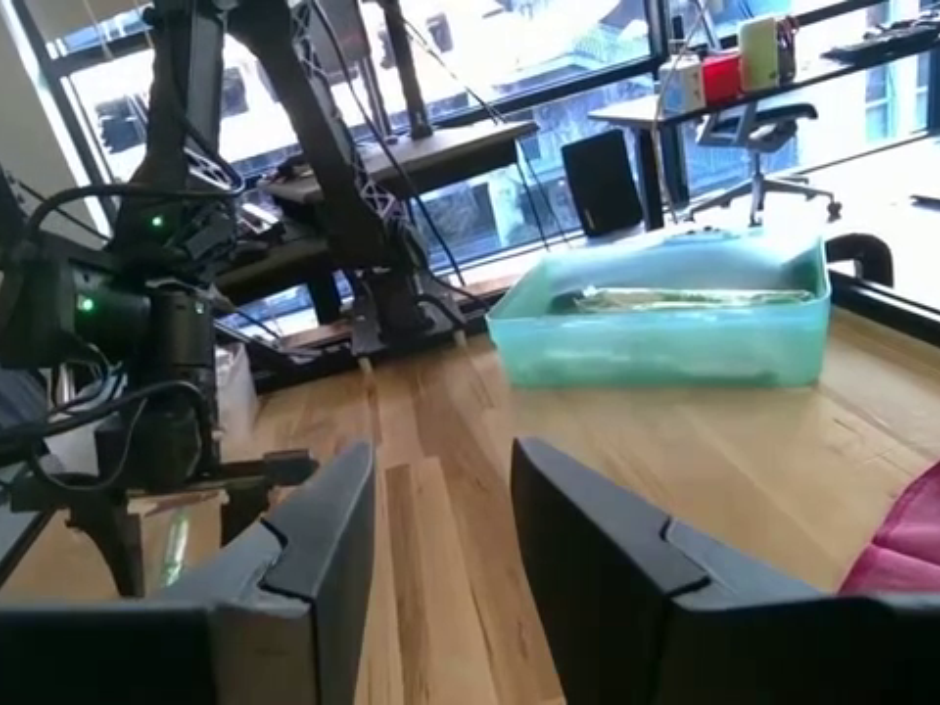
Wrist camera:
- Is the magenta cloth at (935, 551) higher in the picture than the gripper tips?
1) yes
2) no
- 2
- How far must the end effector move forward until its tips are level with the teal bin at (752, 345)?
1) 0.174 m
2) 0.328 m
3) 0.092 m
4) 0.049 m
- 2
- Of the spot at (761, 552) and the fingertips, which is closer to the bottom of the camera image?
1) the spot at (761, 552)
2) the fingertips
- 1
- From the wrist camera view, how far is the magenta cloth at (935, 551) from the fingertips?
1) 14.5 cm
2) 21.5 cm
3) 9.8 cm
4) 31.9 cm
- 4
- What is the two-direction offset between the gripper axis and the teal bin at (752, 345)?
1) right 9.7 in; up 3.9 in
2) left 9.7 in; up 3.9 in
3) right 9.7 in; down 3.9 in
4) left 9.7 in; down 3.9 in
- 3
